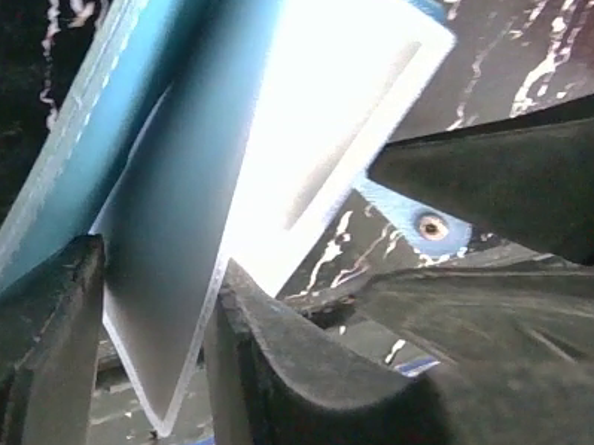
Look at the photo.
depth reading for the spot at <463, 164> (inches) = 8
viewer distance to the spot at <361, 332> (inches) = 14
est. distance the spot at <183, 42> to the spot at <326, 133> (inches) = 2
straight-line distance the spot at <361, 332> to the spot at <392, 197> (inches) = 5
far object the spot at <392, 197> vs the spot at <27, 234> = spot at <392, 197>
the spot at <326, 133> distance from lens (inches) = 7
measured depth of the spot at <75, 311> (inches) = 4
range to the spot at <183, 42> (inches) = 5
